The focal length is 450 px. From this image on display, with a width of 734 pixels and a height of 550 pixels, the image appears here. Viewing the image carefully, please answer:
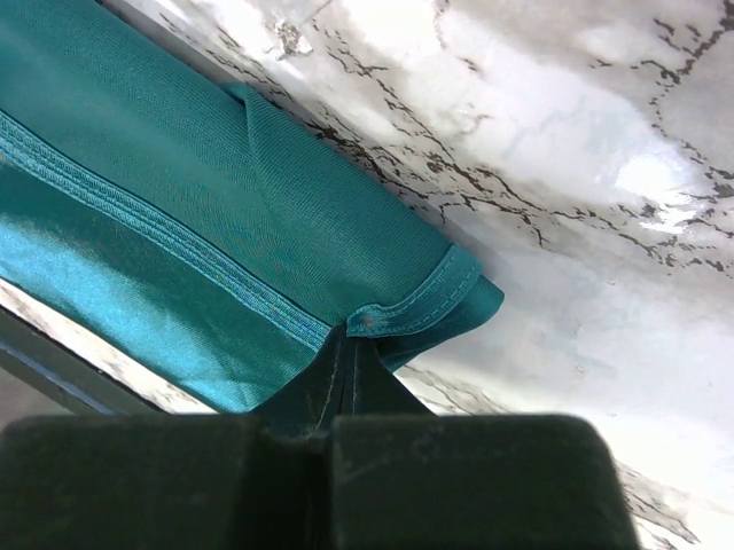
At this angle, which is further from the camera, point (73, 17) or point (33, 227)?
point (33, 227)

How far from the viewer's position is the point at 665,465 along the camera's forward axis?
139mm

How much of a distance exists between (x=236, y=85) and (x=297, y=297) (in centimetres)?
6.6

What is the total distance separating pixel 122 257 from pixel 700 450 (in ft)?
0.664

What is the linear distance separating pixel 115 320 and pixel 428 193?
0.517 feet

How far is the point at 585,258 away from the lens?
0.338 ft

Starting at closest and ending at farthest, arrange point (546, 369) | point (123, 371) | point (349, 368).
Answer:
point (349, 368) < point (546, 369) < point (123, 371)

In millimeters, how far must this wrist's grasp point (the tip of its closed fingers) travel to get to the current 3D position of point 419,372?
28

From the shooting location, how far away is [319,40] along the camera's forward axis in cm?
9.4

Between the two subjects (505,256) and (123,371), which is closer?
(505,256)

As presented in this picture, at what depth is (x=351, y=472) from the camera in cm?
3.2

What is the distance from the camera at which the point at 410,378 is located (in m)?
0.162

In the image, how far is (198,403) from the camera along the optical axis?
0.263m

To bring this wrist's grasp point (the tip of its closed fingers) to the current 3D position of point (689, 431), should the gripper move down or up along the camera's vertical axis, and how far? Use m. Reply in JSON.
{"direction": "down", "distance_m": 0.024}

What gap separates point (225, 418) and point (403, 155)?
0.082m

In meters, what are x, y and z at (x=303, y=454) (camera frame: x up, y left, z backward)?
(-0.018, 0.007, -0.045)

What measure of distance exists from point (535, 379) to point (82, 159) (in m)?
0.160

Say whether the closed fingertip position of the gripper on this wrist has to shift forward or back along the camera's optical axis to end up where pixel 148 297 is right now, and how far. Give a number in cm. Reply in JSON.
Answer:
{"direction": "forward", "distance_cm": 2.9}

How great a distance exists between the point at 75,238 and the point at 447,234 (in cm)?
14.5

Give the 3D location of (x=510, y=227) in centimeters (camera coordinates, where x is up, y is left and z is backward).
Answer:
(1.2, -3.3, -10.5)

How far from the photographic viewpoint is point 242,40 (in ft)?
0.330

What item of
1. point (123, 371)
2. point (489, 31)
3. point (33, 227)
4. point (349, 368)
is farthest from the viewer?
point (123, 371)

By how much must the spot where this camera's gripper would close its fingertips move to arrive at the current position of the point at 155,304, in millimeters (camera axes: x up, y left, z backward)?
(9, 80, -31)

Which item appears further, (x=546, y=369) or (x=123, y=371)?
(x=123, y=371)

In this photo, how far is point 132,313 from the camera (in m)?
0.188

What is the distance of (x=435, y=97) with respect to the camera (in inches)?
3.64

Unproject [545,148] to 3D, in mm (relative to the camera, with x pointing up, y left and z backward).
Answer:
(26, -35, -90)
